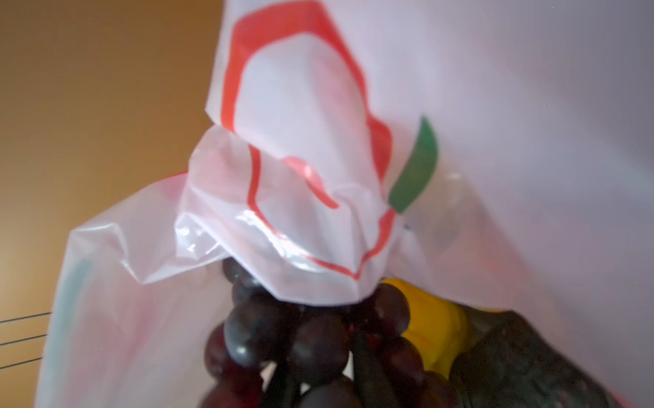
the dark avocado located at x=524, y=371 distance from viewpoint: 0.120 m.
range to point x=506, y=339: 0.133 m.
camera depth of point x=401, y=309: 0.097 m.
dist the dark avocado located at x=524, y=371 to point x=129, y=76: 0.554 m.
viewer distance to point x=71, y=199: 0.392 m.
